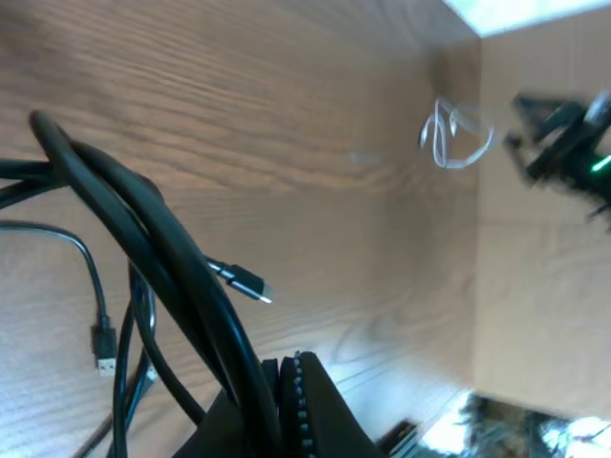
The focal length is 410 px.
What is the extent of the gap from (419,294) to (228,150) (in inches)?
18.94

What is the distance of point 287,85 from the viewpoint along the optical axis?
43.8 centimetres

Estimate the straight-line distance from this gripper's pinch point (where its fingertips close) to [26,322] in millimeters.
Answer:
235

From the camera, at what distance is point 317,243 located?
19.41 inches

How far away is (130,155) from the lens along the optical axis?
0.996ft

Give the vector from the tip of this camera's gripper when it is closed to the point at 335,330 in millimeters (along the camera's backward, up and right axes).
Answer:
(-436, -95, 44)

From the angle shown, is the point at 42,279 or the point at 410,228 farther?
the point at 410,228

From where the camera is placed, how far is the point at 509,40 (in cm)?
89.6

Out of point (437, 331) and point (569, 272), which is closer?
point (437, 331)

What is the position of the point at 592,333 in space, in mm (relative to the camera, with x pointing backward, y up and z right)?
(-854, -210, 571)

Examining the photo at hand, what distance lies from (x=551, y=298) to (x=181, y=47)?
0.879 metres

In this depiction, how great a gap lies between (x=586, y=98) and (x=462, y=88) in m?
0.226

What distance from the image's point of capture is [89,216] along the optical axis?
28.2 cm

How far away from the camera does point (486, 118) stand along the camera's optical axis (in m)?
0.933

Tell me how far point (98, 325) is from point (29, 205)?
9.6 cm

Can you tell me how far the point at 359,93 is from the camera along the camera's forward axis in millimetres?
550

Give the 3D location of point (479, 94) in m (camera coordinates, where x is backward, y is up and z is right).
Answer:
(-0.937, 0.298, 0.383)

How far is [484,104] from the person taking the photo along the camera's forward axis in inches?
36.78

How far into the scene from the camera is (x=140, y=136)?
309 millimetres

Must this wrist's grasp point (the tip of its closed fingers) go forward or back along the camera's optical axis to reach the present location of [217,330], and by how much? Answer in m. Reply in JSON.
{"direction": "back", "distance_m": 0.025}

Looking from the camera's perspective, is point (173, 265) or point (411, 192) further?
point (411, 192)

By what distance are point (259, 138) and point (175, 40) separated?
11.8 cm

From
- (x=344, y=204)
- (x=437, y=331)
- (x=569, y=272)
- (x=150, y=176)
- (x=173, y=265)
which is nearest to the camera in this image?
(x=173, y=265)

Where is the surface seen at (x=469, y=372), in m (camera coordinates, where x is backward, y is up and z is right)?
(-0.971, -0.330, 0.374)

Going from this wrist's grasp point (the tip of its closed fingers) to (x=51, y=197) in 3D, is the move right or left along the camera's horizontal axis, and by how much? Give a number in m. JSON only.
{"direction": "left", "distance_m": 0.160}

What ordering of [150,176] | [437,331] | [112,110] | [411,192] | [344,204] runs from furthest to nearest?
[437,331] > [411,192] > [344,204] > [150,176] > [112,110]

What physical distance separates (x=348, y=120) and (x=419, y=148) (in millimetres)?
222
